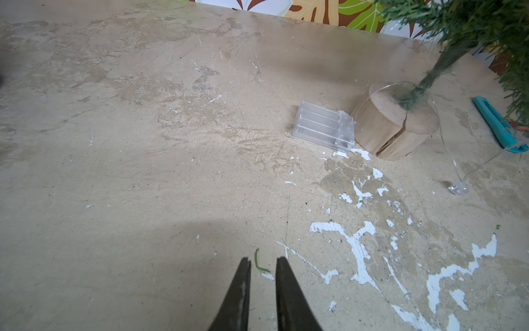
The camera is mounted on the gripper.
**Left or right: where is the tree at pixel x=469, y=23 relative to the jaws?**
right

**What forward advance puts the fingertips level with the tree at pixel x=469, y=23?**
13 cm

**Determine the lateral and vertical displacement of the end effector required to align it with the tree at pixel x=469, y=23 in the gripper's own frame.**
right by 17 cm, up by 12 cm

